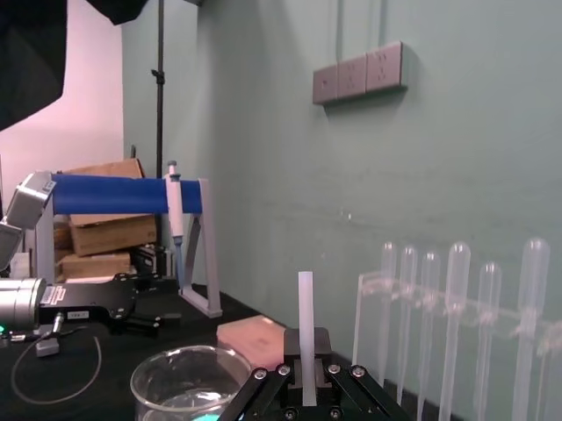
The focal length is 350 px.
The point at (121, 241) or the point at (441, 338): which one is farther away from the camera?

point at (121, 241)

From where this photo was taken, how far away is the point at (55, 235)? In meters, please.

1.78

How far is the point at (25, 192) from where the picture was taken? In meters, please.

0.31

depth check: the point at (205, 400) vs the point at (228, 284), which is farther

point at (228, 284)

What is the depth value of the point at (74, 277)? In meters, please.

1.59

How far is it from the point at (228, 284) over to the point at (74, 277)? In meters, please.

0.79

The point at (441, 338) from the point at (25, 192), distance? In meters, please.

0.68

